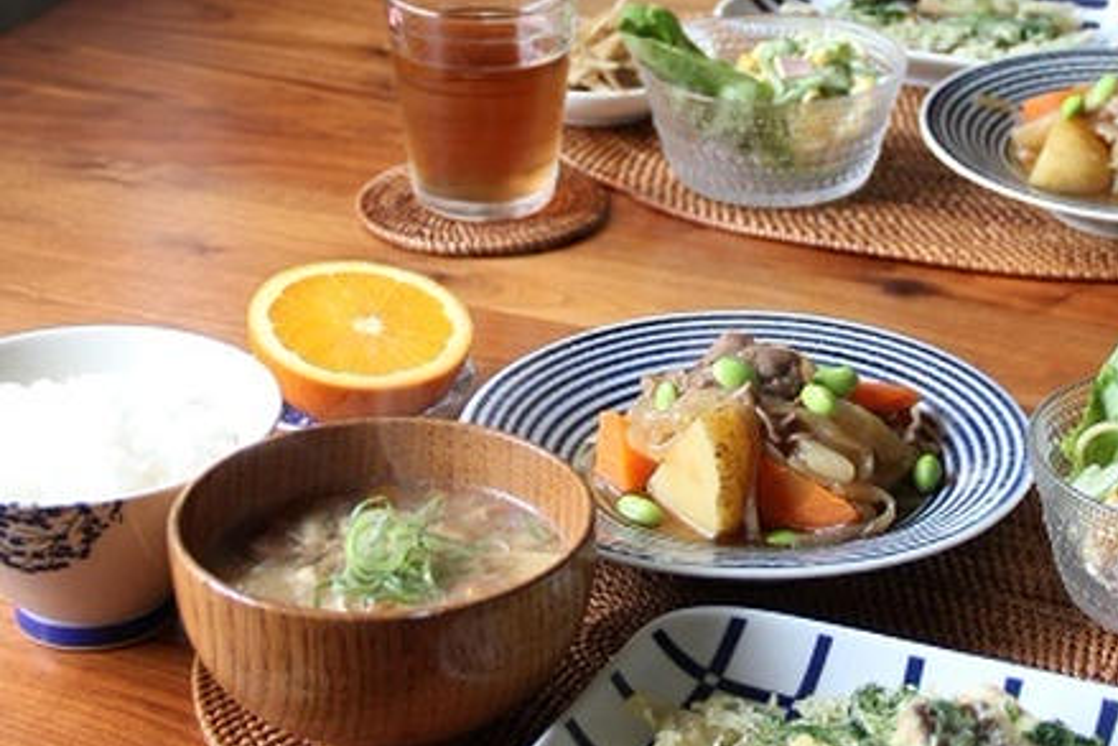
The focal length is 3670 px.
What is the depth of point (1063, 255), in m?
1.550
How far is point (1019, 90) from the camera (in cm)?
168.6
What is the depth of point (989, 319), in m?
1.493
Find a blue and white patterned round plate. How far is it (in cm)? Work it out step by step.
Location: (673, 342)
Edges: (480, 393), (1025, 469)
Apparent size = √((1025 − 480)² + (469 − 393)²) = 550 px
True size ≈ 20.3 cm
Depth = focal length × true size ÷ apparent size = 3670 × 20.3 ÷ 550 = 135.5 cm
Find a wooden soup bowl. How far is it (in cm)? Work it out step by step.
Location: (378, 653)
Edges: (179, 591), (587, 591)
Apparent size = 587 − 179 = 408 px
True size ≈ 12.7 cm
Depth = focal length × true size ÷ apparent size = 3670 × 12.7 ÷ 408 = 114.2 cm
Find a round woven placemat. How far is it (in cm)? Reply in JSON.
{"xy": [979, 220], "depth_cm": 158.8}
